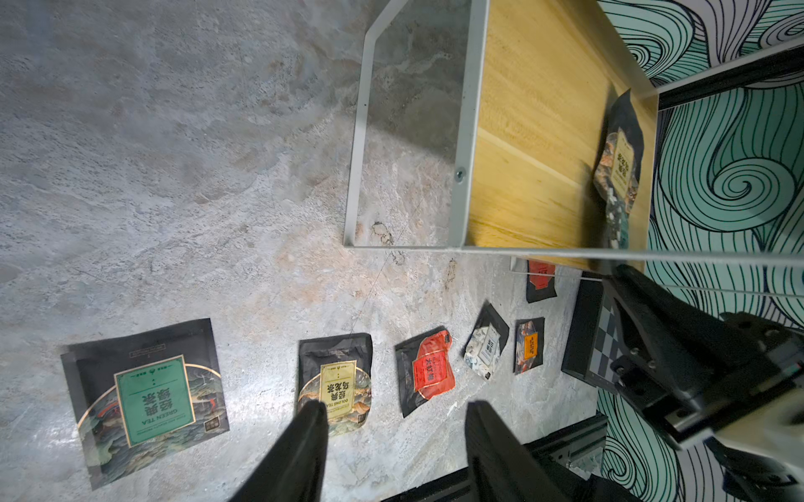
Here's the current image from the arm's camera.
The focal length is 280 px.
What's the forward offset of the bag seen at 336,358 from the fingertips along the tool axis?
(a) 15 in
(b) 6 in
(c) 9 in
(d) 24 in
(b)
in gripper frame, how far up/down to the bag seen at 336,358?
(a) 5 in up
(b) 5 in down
(b)
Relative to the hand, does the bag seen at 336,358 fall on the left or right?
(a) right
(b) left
(b)
